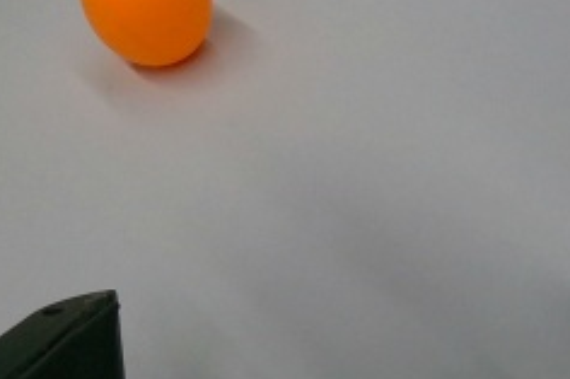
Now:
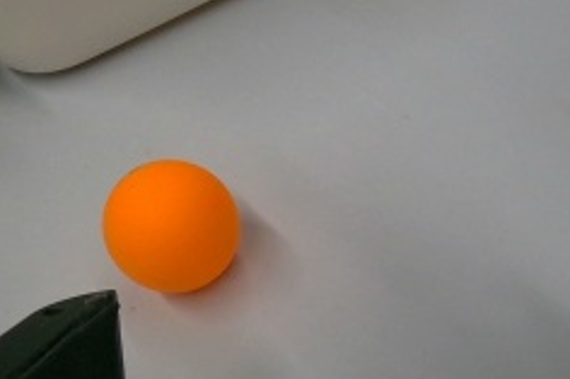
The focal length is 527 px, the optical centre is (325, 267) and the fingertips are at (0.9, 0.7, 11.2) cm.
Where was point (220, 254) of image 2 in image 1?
[192, 34]
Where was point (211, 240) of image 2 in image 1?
[183, 18]
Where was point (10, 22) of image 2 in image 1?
out of view
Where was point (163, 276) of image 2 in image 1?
[137, 47]
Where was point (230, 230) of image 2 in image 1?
[202, 12]
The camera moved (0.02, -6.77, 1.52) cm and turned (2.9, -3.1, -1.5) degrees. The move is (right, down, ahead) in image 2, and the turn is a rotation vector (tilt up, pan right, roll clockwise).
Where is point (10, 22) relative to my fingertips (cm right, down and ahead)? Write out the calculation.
Match in image 1: out of view, so can't triangulate
Depth by eye ≈ 21.6 cm
Right of the camera ≈ -13.0 cm
Down from the camera ≈ -10.2 cm
From the fingertips = (right, down, depth) - fingertips = (-13.0, -10.2, 21.6) - (0.9, 0.7, 11.2) = (-13.9, -10.9, 10.4) cm
If I closed now, would that point be between the fingertips? no
